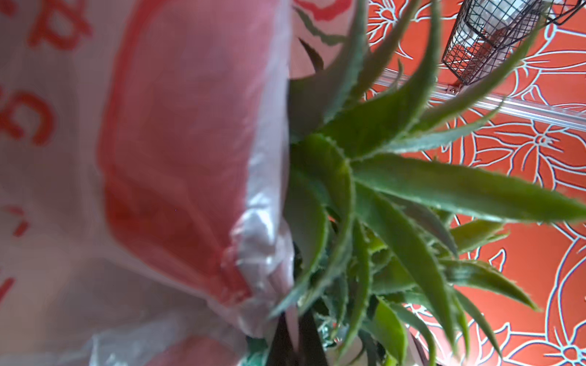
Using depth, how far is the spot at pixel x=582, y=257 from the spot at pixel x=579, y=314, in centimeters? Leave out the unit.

13.8

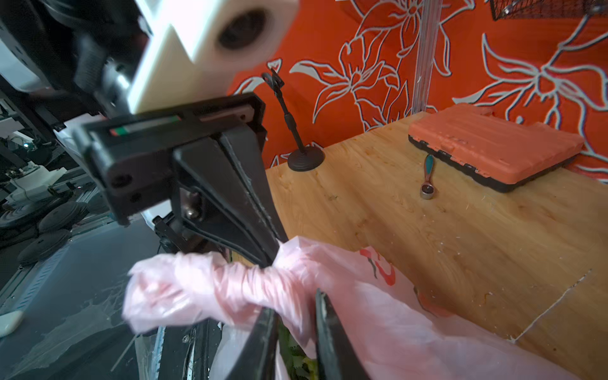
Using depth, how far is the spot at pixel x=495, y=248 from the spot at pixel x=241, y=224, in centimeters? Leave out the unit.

43.6

